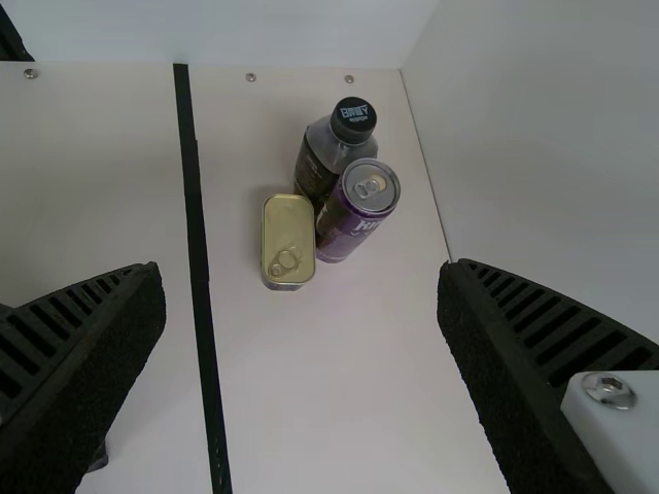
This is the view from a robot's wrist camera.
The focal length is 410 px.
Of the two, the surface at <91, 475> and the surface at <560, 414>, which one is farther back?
The surface at <91, 475>.
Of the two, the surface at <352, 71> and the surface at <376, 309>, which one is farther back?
The surface at <352, 71>.
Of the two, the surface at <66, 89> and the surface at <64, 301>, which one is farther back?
The surface at <66, 89>.
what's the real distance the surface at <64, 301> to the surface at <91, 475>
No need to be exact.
Approx. 0.38 m.
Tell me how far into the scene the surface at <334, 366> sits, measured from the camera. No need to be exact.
Approx. 0.45 m.
